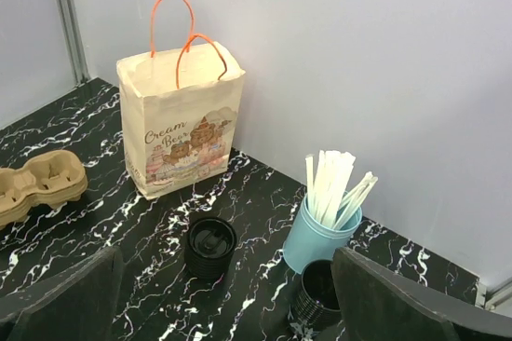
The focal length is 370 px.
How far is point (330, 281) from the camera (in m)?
0.600
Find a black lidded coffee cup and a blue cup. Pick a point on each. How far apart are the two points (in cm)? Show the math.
Black lidded coffee cup: pixel (210, 246), depth ≈ 65.6 cm
Blue cup: pixel (322, 232), depth ≈ 61.4 cm
Gap in the image plane ≈ 19.2 cm
Depth gap = 65.6 - 61.4 = 4.2 cm
Distance = √(gap in the image plane² + depth gap²) = √(19.2² + 4.2²) = 19.7 cm
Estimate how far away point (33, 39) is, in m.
0.896
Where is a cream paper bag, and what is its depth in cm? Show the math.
Position in the image: (179, 120)
Opposite edges: (120, 100), (242, 88)
Size in the image = √((242 - 120)² + (100 - 88)²) = 123 px
Actual size ≈ 22.8 cm
Distance from the camera = focal length · actual size / size in the image = 370 · 22.8 / 123 = 68.6 cm
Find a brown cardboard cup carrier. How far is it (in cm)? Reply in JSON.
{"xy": [24, 186], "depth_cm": 67.8}
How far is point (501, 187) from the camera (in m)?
0.640
